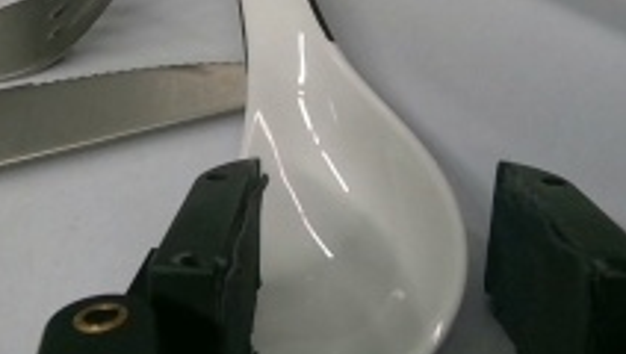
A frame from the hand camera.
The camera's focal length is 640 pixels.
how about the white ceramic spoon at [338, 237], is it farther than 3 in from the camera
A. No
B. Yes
B
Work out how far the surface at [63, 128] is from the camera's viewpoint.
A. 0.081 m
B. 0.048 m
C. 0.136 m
C
